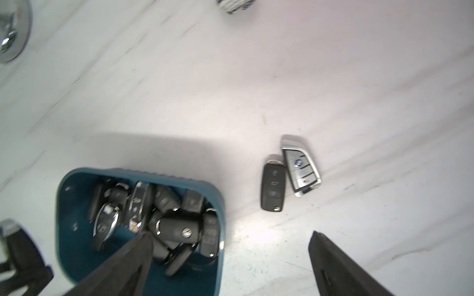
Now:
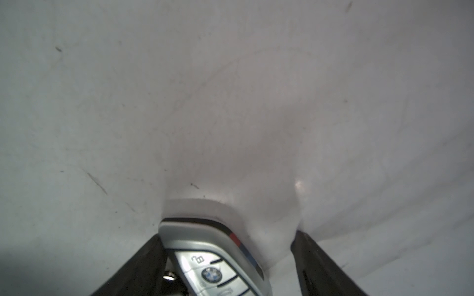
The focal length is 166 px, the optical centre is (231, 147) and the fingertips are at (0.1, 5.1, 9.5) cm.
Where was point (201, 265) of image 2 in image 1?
[295, 157]
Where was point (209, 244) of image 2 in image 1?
[300, 148]
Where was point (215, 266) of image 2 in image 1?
[301, 158]
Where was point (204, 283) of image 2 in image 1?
[295, 166]
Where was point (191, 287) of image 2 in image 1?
[287, 167]
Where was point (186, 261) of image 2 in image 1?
[289, 155]
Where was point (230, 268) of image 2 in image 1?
[306, 160]
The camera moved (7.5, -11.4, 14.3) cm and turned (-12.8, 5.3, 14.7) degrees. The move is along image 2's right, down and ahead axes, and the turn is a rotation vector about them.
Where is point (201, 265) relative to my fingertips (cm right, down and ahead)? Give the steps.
Same point in image 1: (295, 157)
Lens distortion: small
Corrected for the turn = (295, 157) rotated by (12.8, -5.3, -14.7) degrees = (275, 106)
Shift in y = 106 - 265 = -159 px
Pixels from centre = 106 - 147 = -41 px
Depth = (focal length · move down - pixels from centre · move ahead) / shift = (166 · (-11.4) - (-41) · 14.3) / (-159) = (-1892.4 - (-586.3)) / (-159) = -1306.1 / (-159) = 8.2 cm
Right of the camera ≈ -1.5 cm
Down from the camera ≈ 5.4 cm
Offset = (right, down, depth) - fingertips = (-1.5, 5.4, 8.2) - (0.1, 5.1, 9.5) = (-1.6, 0.3, -1.3) cm
Between the fingers? yes
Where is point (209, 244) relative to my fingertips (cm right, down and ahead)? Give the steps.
Same point in image 1: (300, 148)
Lens distortion: small
Corrected for the turn = (300, 148) rotated by (12.8, -5.3, -14.7) degrees = (278, 95)
Shift in y = 95 - 244 = -149 px
Pixels from centre = 95 - 147 = -52 px
Depth = (focal length · move down - pixels from centre · move ahead) / shift = (166 · (-11.4) - (-52) · 14.3) / (-149) = (-1892.4 - (-743.6)) / (-149) = -1148.8 / (-149) = 7.7 cm
Right of the camera ≈ -1.0 cm
Down from the camera ≈ 4.2 cm
Offset = (right, down, depth) - fingertips = (-1.0, 4.2, 7.7) - (0.1, 5.1, 9.5) = (-1.1, -0.9, -1.8) cm
Between the fingers? maybe
